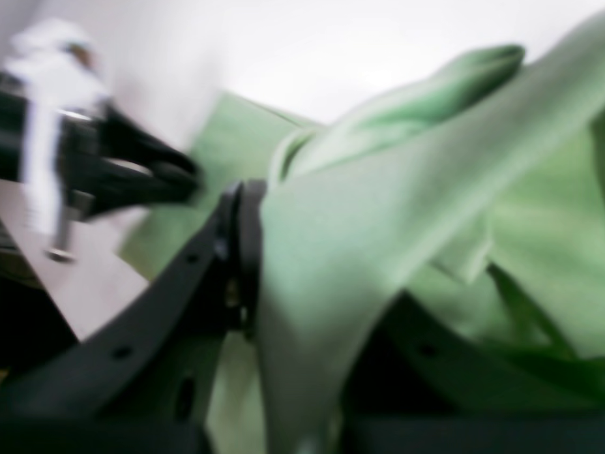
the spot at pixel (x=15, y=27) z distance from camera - 22.9 inches
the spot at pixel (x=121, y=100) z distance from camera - 16.3 inches
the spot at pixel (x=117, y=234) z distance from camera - 14.3 inches
